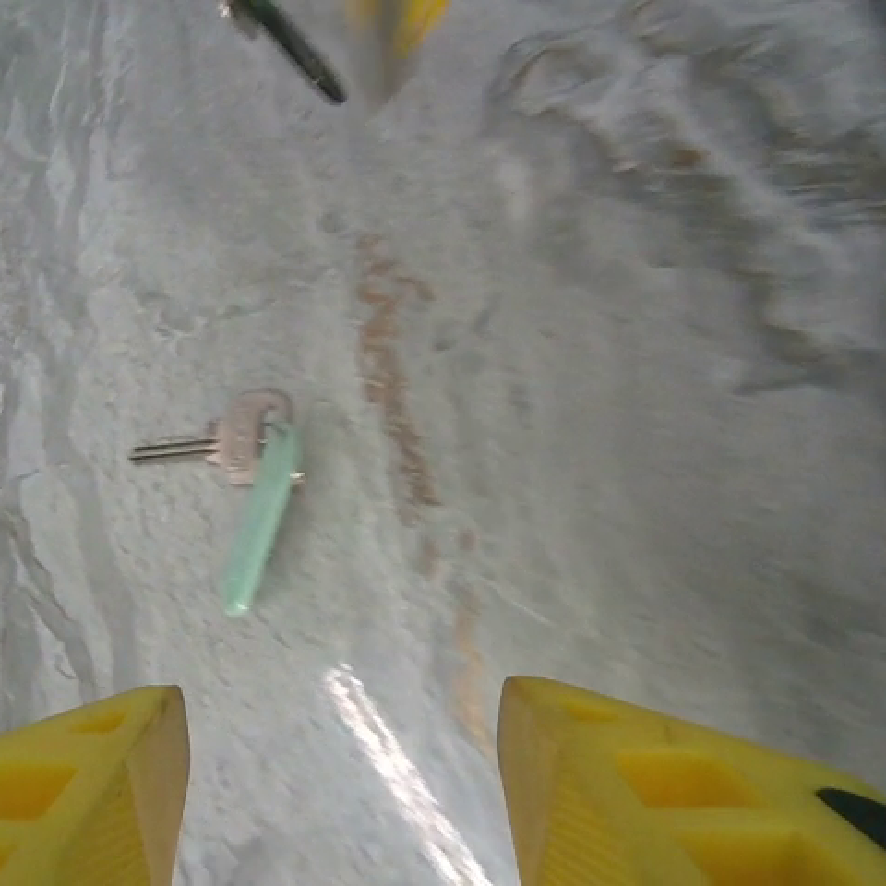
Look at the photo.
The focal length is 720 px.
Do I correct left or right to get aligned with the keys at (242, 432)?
left
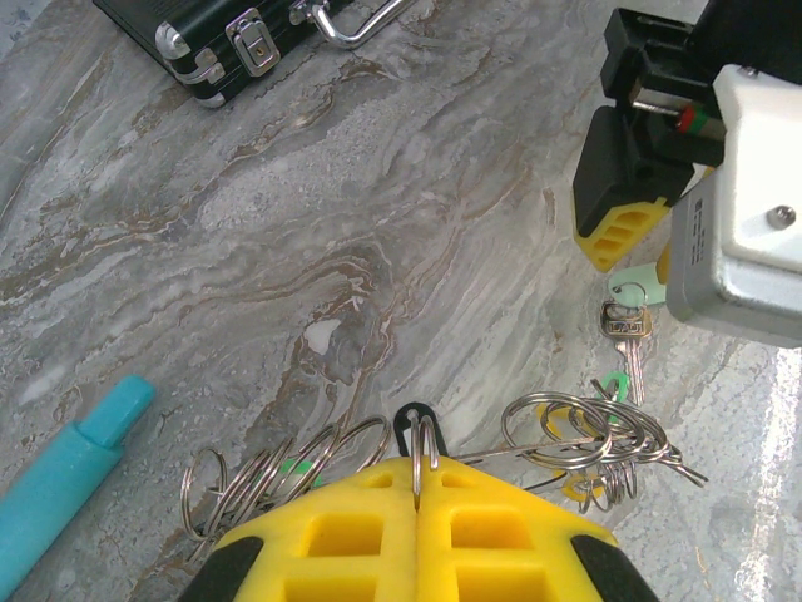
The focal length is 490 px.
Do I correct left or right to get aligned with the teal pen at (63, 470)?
left
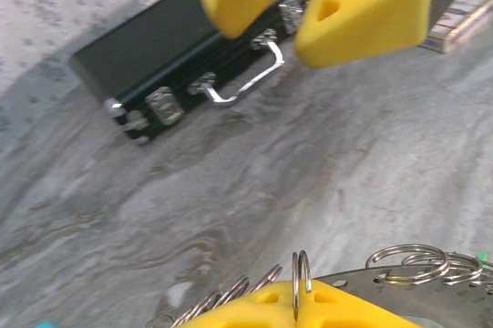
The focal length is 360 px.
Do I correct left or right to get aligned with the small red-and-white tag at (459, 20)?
right
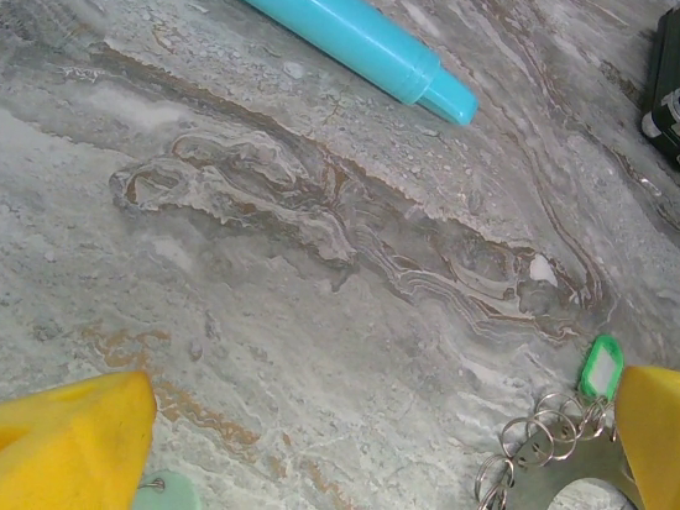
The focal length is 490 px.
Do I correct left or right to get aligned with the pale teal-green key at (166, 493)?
left
